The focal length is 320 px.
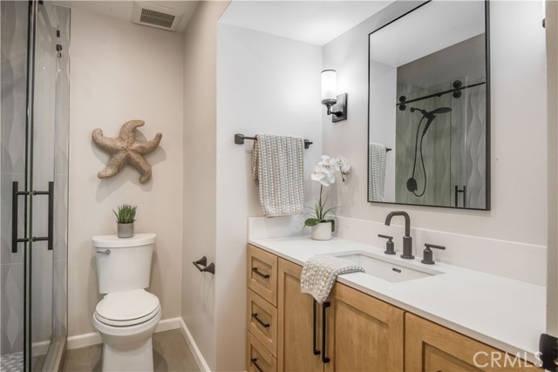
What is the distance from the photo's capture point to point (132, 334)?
1818mm

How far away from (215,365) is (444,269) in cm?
138

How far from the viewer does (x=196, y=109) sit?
2.28 meters

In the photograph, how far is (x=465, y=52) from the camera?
1.42m

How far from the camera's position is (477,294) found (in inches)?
40.6

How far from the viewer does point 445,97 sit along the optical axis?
150 centimetres

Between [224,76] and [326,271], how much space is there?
4.20 feet

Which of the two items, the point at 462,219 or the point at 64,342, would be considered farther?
the point at 64,342

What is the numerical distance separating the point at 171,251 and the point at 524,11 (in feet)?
8.52

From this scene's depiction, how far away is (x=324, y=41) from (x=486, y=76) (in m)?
1.17

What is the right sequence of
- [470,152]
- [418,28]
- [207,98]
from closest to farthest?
[470,152]
[418,28]
[207,98]

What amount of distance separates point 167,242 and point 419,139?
203 centimetres

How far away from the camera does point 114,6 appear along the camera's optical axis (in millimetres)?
2293

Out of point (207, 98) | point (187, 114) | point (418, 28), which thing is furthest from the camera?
point (187, 114)

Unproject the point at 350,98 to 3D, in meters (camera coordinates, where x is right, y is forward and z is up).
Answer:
(0.45, 2.05, 0.56)

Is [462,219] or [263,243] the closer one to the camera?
[462,219]

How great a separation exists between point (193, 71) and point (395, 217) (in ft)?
5.66

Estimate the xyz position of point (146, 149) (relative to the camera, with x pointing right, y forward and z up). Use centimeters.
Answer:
(-101, 246, 28)

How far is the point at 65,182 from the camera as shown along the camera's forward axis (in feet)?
7.43

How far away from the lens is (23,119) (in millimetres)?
1411

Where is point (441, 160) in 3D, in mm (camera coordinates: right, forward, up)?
(763, 1509, 119)

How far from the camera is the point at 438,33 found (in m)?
1.54

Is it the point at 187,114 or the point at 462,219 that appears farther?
the point at 187,114
